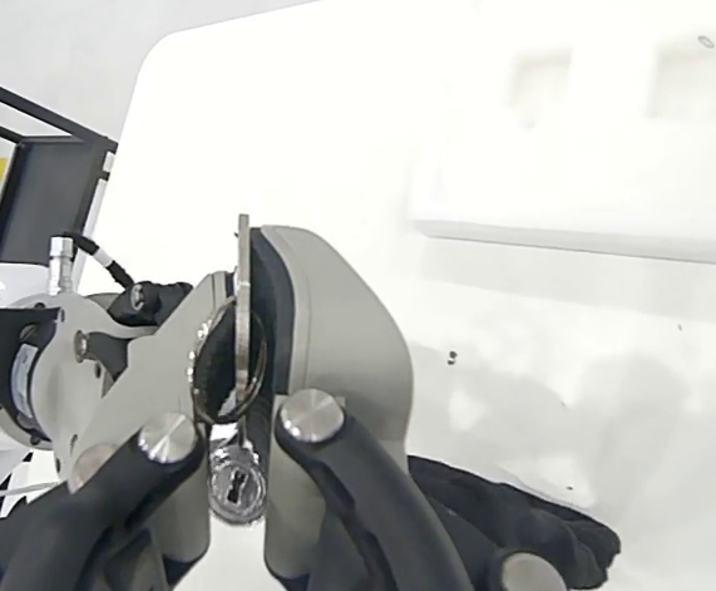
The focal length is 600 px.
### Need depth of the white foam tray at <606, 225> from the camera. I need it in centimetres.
36.6

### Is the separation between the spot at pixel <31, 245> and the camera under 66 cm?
Nope.

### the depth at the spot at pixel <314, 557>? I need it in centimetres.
9.3

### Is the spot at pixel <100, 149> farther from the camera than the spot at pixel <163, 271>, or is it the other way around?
spot at pixel <100, 149>

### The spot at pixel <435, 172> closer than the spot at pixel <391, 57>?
Yep.

